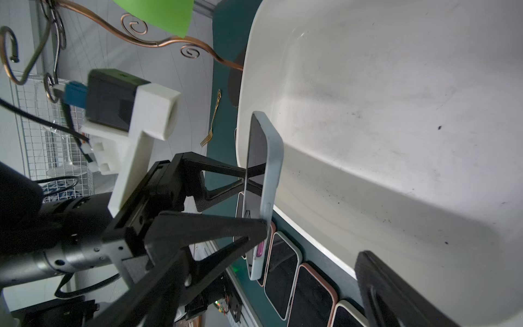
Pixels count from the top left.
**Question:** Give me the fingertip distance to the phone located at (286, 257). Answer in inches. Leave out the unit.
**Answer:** 11.1

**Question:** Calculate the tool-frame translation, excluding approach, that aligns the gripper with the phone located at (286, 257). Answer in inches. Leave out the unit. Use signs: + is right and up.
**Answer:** 1.4, -8.7

